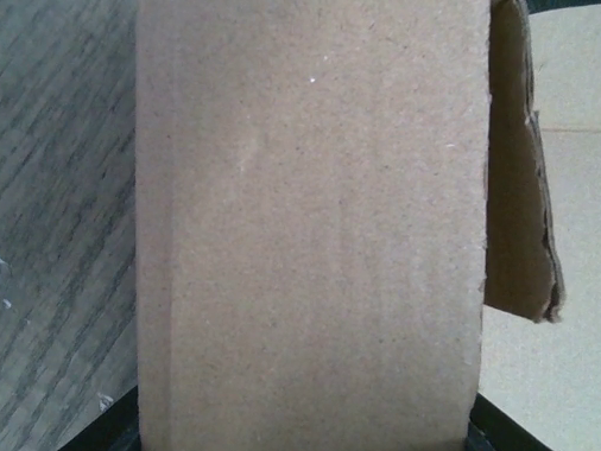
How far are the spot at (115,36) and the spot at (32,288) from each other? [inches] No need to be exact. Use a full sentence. The estimated distance from the spot at (32,288) to the spot at (115,36) is 4 in.
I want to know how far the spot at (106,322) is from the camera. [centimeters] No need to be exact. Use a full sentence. The range from the camera to the spot at (106,322) is 16 cm.
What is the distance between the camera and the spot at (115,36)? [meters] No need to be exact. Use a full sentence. The depth of the spot at (115,36) is 0.15 m.
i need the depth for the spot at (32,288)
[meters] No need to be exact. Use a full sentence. The distance from the camera to the spot at (32,288) is 0.16 m.
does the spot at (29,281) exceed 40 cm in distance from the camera no
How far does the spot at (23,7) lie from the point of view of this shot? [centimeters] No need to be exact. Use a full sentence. From the viewpoint of this photo, the spot at (23,7) is 15 cm away.
